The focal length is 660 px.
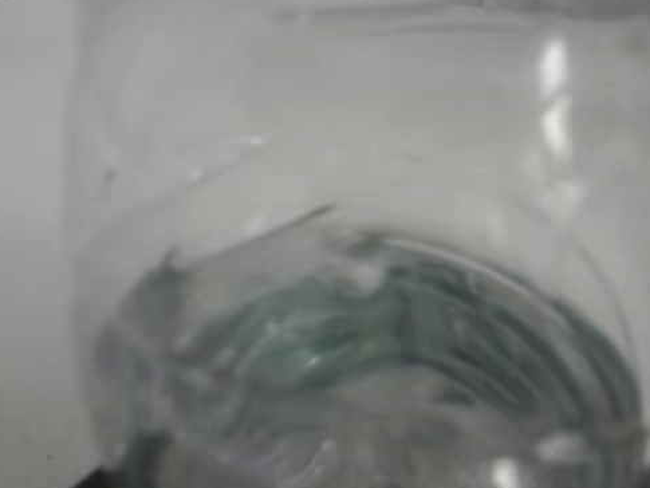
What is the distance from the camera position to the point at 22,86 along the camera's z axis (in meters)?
0.415

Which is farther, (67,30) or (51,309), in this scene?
(67,30)

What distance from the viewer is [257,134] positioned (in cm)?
34.0

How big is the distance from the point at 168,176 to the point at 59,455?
15.0 centimetres

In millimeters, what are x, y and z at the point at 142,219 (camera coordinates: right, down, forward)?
(-77, -11, 283)

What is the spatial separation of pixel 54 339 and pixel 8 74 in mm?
268

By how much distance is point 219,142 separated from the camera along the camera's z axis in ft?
1.087

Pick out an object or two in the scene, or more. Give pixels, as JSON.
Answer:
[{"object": "bottle", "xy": [385, 266]}]

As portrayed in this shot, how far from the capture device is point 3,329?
0.755ft

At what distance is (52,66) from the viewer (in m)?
0.445

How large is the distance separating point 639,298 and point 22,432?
0.722ft

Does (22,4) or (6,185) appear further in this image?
(22,4)

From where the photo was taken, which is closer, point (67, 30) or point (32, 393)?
point (32, 393)

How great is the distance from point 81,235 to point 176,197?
4.3 cm

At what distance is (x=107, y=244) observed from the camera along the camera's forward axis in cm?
26.8

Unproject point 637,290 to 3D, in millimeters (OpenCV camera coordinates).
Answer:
(125, 18, 259)

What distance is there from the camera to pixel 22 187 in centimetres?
31.1

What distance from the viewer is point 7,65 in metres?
0.443
